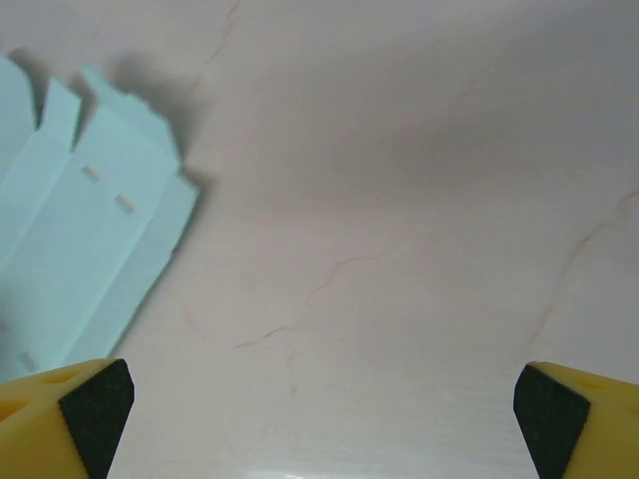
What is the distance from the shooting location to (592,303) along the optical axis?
18.0cm

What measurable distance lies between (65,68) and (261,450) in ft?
1.084

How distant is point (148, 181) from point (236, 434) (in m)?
0.179

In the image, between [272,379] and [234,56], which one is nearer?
[272,379]

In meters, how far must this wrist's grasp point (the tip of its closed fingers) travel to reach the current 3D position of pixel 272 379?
0.146

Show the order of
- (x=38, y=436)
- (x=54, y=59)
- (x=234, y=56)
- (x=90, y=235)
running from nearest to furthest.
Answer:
(x=38, y=436) → (x=234, y=56) → (x=90, y=235) → (x=54, y=59)

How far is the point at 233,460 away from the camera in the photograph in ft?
0.761

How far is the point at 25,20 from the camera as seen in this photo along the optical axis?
13.54 inches

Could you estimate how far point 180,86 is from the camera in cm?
27.7

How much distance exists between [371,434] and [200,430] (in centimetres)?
10.9

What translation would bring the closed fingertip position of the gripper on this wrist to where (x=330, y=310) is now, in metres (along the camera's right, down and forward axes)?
(0.006, 0.007, 0.128)

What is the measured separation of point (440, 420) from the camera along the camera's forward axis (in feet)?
0.644

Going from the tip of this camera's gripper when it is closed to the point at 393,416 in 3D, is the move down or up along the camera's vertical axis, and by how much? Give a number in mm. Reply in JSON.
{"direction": "down", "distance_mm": 59}

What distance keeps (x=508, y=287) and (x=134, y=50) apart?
1.003 ft

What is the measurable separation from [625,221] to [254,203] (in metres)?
0.194

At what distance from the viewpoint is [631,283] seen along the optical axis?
176 mm

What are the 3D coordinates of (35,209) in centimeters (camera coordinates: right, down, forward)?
(-22.8, -2.5, 31.4)

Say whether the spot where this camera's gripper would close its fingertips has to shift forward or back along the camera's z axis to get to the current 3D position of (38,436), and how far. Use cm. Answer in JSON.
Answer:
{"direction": "back", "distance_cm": 2.8}

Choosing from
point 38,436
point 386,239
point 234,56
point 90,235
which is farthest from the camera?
point 90,235

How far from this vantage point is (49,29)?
1.088ft

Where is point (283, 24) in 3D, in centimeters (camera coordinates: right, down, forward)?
(-2.2, -14.0, 25.4)

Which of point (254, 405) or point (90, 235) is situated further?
point (90, 235)

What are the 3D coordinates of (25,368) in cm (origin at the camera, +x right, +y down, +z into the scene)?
(-22.4, 9.9, 29.8)

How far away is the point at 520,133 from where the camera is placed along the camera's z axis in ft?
0.651

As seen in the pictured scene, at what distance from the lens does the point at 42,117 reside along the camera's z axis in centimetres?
32.3

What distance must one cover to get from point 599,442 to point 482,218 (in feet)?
0.475

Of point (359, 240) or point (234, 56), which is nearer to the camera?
point (359, 240)
